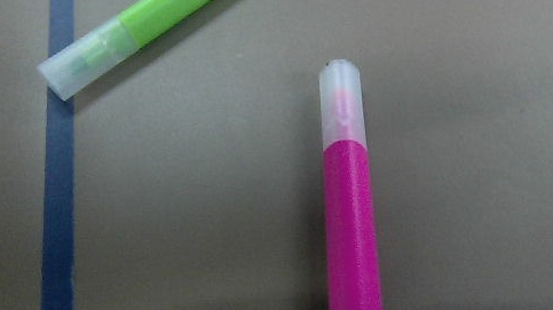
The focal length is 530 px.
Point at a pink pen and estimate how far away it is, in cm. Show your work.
Position in the image: (354, 279)
Edges: (327, 253), (376, 249)
Apparent size = sqrt((376 - 327)^2 + (253 - 249)^2) = 49 px
True size ≈ 1.5 cm
Depth = focal length * true size / apparent size = 530 * 1.5 / 49 = 16.2 cm
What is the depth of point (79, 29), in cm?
22.5
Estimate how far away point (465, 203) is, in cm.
18.4
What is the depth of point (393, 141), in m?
0.196
